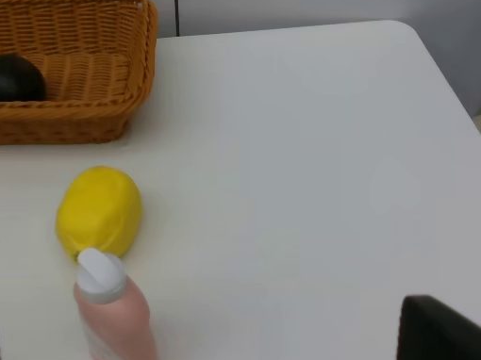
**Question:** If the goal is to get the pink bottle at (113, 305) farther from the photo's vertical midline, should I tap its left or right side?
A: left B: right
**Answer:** B: right

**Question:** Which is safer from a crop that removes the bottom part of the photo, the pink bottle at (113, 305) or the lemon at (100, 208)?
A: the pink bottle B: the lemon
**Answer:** B: the lemon

